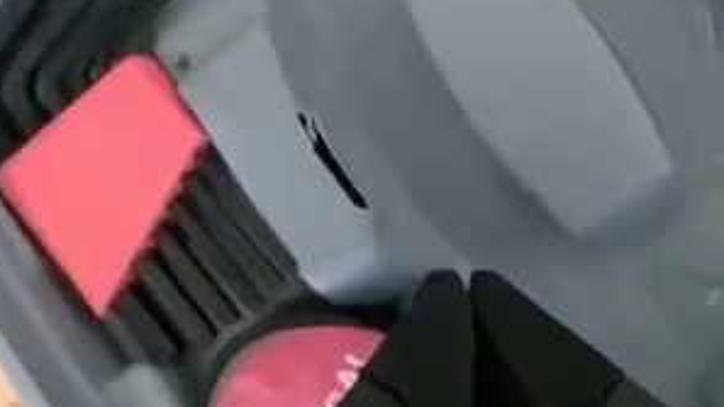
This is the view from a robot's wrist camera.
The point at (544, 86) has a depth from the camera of 122 mm.
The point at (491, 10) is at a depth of 123 mm.
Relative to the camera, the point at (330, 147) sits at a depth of 127 mm.
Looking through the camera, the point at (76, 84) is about 136 mm away.
